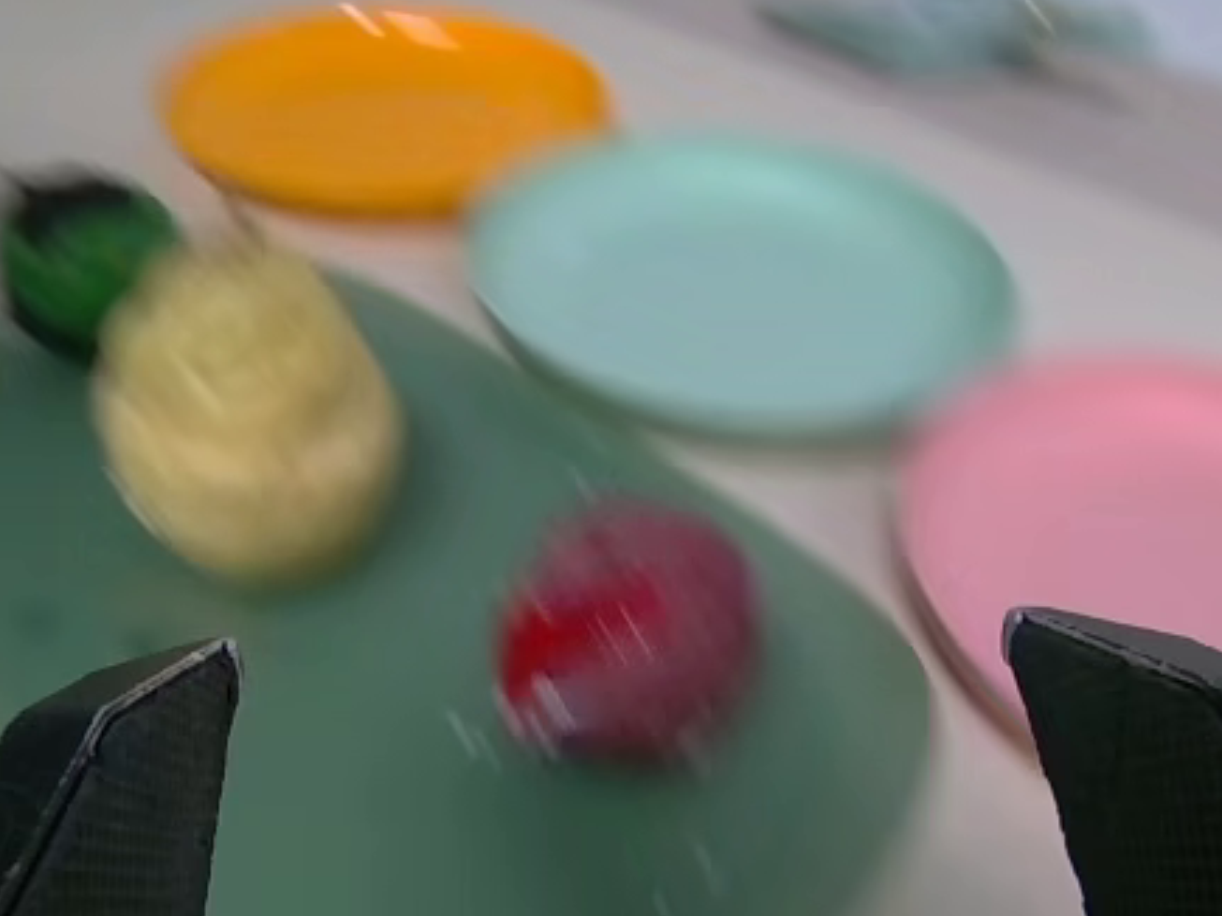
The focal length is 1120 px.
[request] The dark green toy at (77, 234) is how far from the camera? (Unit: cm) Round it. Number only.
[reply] 32
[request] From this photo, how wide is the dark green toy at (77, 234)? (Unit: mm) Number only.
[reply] 46
